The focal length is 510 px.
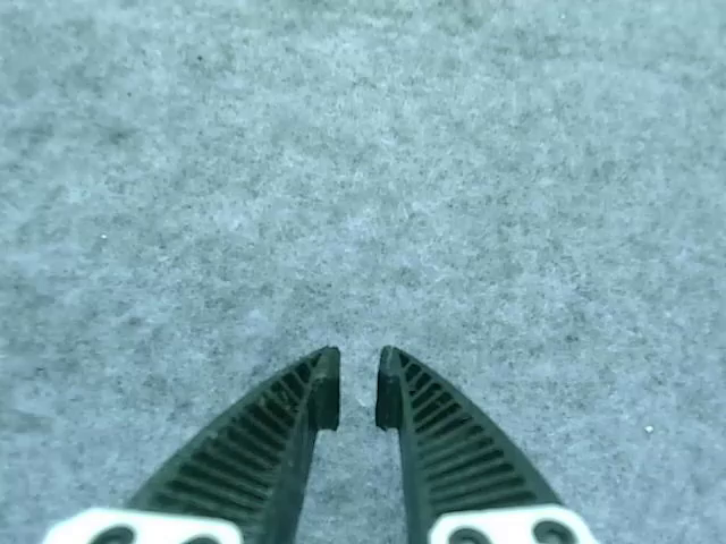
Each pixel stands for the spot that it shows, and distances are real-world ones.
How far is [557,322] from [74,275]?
135 millimetres

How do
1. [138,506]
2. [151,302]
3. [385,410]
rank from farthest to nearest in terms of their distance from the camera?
1. [151,302]
2. [385,410]
3. [138,506]

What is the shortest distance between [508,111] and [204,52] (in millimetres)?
94

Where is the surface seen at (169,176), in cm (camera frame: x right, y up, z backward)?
(-5.8, 2.7, -14.5)

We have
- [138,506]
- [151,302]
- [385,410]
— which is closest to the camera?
[138,506]

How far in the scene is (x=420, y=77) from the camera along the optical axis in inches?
6.31

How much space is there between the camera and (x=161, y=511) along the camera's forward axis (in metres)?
0.08

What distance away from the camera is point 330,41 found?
0.521 ft

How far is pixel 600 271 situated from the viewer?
0.15m

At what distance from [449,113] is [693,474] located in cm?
12.8

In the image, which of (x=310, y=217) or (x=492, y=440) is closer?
(x=492, y=440)

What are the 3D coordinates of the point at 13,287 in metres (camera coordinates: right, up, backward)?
(-0.095, -0.004, -0.135)

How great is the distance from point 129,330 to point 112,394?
0.02m

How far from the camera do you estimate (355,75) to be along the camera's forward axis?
0.517ft

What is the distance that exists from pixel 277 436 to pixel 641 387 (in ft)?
0.36

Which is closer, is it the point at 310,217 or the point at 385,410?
the point at 385,410

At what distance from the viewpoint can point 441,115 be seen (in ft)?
0.52

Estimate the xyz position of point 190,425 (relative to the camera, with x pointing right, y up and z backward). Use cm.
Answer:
(-4.9, -4.0, -13.4)

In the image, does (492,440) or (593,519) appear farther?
(593,519)

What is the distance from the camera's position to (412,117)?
0.516ft

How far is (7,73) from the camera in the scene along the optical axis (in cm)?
14.4

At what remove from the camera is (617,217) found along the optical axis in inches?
6.26

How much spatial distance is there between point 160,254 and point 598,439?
0.436 ft
